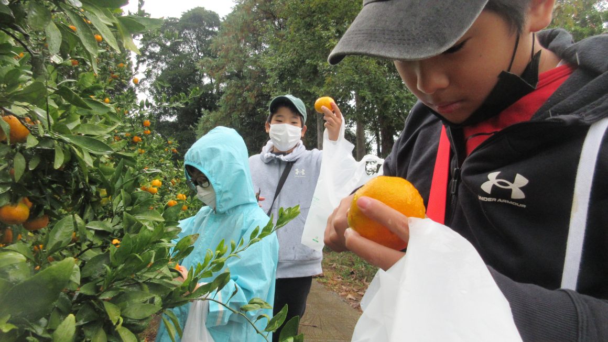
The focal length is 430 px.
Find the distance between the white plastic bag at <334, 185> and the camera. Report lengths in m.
about 1.333 meters
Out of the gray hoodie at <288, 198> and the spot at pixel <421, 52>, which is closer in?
the spot at pixel <421, 52>
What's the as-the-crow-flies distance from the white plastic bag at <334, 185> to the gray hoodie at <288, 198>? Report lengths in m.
about 0.493 meters
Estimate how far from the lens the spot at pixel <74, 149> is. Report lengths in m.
about 0.675 meters
